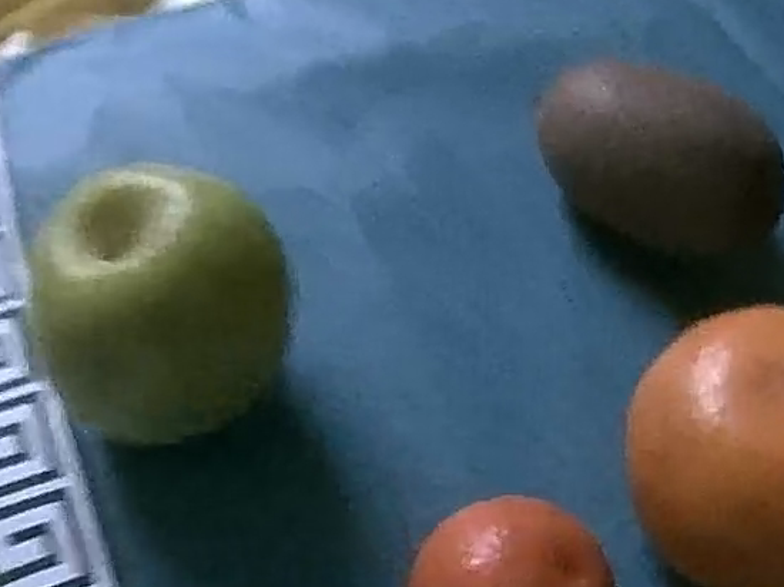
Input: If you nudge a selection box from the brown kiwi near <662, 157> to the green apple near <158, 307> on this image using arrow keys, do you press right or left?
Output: Left
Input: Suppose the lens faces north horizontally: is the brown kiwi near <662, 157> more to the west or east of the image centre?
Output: East
